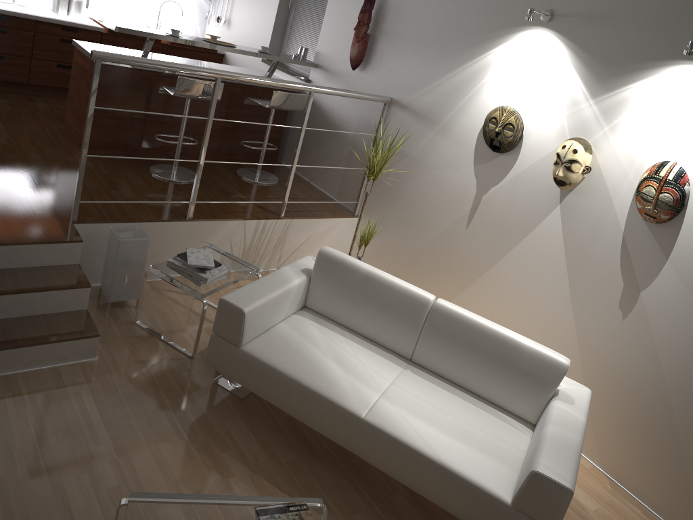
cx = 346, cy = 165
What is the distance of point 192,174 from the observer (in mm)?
4918

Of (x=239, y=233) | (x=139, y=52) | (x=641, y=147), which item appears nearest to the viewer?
(x=641, y=147)

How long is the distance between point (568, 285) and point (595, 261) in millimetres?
232

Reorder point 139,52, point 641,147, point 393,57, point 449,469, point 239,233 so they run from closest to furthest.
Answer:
point 449,469, point 641,147, point 239,233, point 393,57, point 139,52

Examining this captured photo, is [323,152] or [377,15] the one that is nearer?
[377,15]

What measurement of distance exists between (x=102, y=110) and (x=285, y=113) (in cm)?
172

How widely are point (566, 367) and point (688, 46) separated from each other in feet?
5.56

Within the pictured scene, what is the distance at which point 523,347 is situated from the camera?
2.99 meters

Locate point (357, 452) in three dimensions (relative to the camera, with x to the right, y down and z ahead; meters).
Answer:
(0.05, 1.30, 2.69)

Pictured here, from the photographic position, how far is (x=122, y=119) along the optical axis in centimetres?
486

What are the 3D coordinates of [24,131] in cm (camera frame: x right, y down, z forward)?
(-267, -28, 491)

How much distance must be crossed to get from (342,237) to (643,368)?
250cm

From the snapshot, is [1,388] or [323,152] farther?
[323,152]

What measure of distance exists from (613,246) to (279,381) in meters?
1.99

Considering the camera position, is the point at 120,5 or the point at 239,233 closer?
the point at 239,233

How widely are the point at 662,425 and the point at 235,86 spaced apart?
13.3ft

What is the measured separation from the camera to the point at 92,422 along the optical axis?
107 inches

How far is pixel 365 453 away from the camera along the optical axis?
267 cm

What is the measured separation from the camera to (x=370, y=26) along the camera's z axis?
5.04 m

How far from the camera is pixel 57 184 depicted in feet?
13.3

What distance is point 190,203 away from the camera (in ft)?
13.3

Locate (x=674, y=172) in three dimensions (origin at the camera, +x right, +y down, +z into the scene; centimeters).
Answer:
(171, 4, 309)

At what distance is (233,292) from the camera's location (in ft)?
9.93
